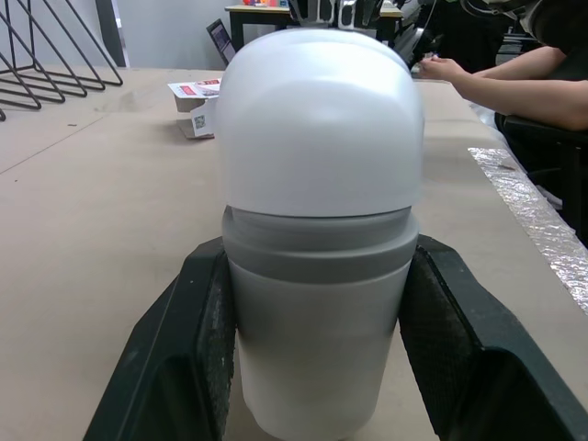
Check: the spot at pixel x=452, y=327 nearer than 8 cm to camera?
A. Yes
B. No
A. Yes
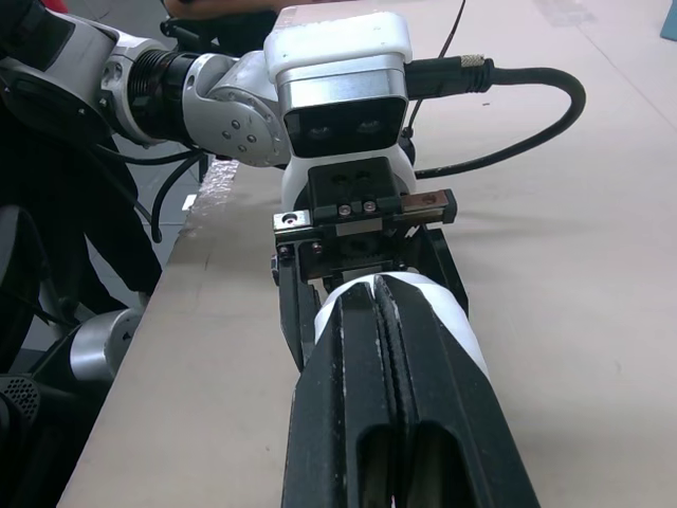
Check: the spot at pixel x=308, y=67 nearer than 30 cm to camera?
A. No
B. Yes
B. Yes
